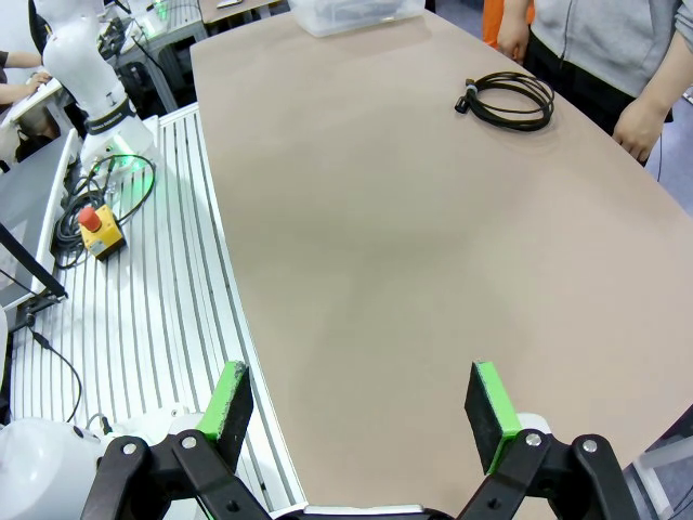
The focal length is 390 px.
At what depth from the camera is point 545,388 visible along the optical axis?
324mm

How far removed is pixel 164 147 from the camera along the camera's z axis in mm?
869

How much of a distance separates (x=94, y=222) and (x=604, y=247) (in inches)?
32.31

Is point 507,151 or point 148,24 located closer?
point 507,151

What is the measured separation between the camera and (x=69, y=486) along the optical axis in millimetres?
231

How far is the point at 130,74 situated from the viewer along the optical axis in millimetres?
2020

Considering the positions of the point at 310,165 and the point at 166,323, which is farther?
the point at 166,323

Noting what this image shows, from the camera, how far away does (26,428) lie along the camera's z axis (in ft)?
0.787

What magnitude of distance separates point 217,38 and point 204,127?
458 millimetres

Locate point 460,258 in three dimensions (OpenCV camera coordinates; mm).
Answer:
(122, -10, 415)

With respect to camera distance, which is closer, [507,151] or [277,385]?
[277,385]

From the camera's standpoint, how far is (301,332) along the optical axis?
0.388m

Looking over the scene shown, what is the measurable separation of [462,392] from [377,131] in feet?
1.269

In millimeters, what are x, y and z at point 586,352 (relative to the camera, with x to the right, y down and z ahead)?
(238, 85, 335)

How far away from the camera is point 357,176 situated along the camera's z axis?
504mm

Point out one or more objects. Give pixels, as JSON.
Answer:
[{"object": "clear bin", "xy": [356, 14]}]

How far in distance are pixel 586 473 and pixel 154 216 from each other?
812mm

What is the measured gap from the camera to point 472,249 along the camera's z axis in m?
0.420
